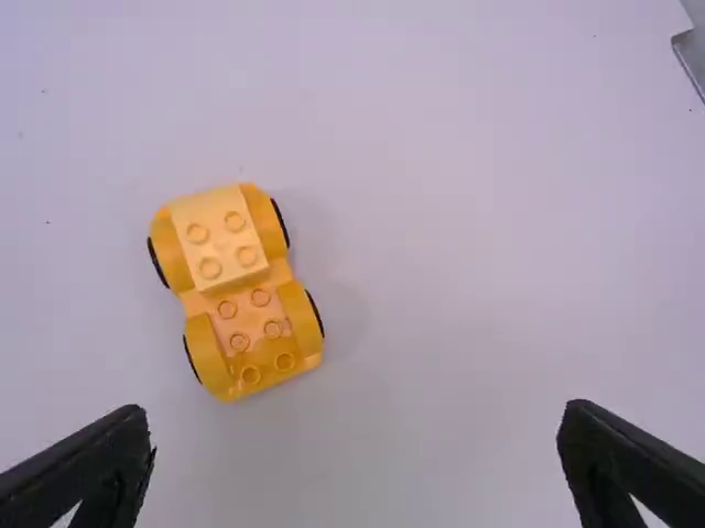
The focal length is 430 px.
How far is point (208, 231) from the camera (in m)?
0.183
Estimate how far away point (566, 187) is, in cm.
26.5
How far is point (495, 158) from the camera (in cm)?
26.0
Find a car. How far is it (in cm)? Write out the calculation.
Pixel: (218, 241)
Edge pixels: (198, 192), (272, 385)
Span in pixels = √((272 - 198)² + (385 - 192)²) = 207 px
Actual span ≈ 9.2 cm
Distance from the camera = focal length × actual span / span in pixels = 430 × 9.2 / 207 = 19.1 cm
